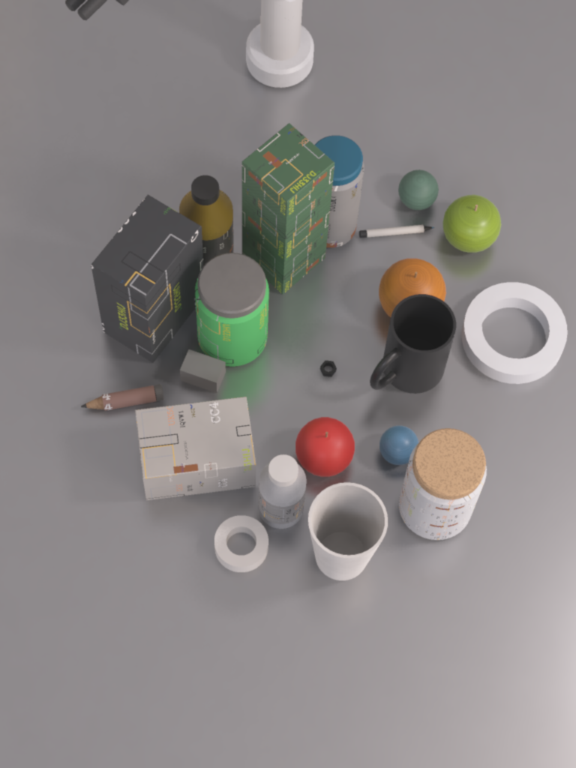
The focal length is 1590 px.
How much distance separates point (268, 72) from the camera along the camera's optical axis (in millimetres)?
1902

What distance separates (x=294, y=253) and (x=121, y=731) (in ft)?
1.784

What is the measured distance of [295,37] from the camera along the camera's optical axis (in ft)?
6.155

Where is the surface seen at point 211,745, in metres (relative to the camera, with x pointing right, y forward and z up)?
(-0.077, 1.606, -0.365)

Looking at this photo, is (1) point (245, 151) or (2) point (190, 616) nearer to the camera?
(2) point (190, 616)

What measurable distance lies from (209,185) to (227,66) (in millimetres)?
306

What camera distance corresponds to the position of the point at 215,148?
1894 millimetres

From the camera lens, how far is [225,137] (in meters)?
1.900

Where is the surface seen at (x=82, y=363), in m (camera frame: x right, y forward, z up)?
(-0.230, 1.774, 0.023)

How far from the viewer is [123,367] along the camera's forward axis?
177.4 centimetres

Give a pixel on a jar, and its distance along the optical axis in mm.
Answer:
[232,309], 1658 mm

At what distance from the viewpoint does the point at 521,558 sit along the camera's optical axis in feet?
5.561

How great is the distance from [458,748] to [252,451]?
368 millimetres

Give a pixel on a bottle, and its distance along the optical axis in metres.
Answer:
(281,492), 1.618 metres

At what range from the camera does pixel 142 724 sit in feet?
5.291

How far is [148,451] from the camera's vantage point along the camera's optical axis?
5.447 ft

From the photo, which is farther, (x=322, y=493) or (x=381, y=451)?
(x=381, y=451)

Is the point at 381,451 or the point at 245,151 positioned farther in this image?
the point at 245,151

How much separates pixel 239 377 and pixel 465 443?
0.974 ft
